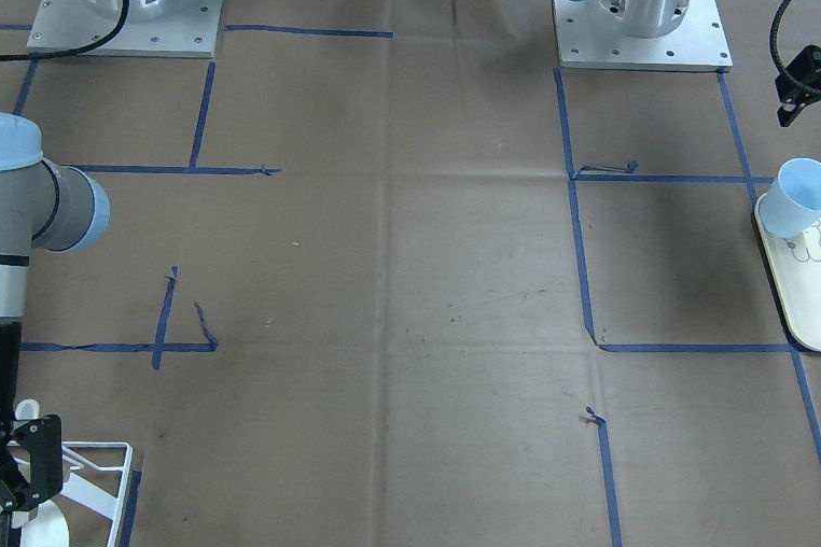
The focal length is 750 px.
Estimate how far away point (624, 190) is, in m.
0.978
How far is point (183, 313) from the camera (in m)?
0.864
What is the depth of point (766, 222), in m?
0.938
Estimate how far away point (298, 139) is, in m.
0.994
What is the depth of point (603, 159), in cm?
99.5
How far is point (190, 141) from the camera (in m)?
0.985
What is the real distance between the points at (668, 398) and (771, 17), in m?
0.660
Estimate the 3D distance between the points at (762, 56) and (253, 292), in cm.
79.8
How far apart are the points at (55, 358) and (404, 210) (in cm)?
43.1
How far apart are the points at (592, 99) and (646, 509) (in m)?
0.546
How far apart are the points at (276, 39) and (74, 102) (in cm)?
28.3
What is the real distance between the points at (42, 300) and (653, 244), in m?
0.731
